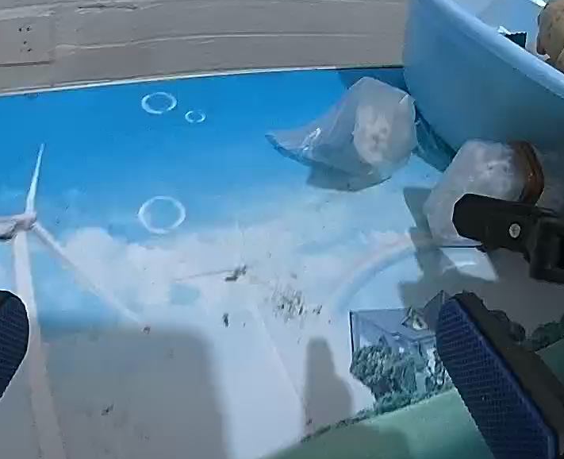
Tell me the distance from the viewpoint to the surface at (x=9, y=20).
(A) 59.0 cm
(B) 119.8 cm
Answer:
A
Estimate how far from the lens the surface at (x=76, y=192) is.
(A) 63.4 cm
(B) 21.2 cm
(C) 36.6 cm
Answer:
B
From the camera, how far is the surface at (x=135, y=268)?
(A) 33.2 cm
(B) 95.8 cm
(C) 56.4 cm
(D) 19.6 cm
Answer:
D
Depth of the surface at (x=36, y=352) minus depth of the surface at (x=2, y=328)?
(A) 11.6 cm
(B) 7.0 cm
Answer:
B
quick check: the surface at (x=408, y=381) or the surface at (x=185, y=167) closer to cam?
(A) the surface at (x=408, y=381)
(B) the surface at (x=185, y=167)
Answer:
A
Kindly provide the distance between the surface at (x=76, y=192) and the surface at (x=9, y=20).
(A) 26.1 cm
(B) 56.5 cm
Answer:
B
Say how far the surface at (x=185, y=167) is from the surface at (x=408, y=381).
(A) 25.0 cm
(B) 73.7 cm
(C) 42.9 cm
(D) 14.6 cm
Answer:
D
